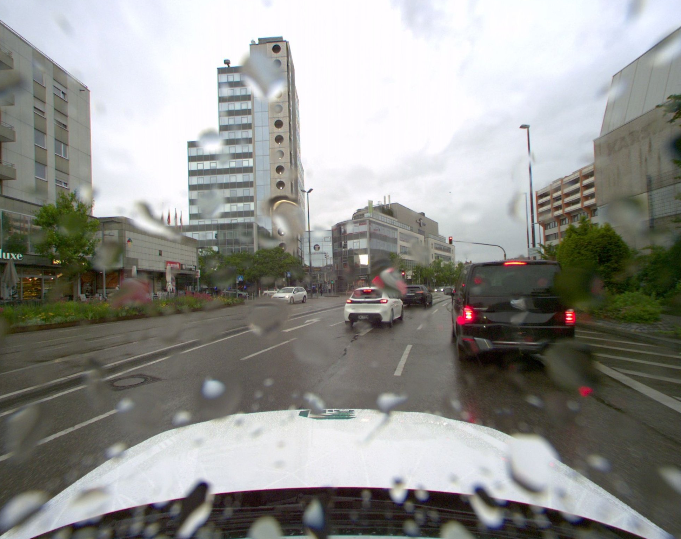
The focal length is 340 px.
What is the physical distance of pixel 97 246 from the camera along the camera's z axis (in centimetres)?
2917

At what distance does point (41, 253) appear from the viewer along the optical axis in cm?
2194

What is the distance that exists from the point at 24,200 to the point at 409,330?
1395 inches

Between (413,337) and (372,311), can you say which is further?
(372,311)

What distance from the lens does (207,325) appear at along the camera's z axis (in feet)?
42.6

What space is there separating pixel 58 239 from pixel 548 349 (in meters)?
27.6

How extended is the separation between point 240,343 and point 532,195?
24057mm

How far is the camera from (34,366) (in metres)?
6.46

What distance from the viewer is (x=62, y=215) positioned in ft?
76.9

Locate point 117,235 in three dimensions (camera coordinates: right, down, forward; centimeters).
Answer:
(-1995, -297, 2932)

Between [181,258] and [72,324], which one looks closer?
[72,324]

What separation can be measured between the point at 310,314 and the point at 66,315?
10677 mm

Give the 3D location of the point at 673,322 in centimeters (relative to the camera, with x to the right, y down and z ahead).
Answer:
(982, 156, 1063)

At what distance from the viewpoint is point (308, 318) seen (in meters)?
15.6

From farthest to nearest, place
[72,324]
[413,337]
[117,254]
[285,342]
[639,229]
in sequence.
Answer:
[117,254] > [639,229] > [72,324] > [413,337] > [285,342]

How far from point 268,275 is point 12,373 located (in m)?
60.0

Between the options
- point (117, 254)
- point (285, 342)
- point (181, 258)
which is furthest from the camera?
point (181, 258)

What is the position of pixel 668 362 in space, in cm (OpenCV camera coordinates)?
(608, 171, 666)

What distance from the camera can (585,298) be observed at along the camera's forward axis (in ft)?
40.9

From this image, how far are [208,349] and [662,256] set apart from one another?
20819 millimetres

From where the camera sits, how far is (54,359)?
725 centimetres

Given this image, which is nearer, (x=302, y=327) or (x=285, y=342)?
(x=285, y=342)

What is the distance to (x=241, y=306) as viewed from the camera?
2585 cm
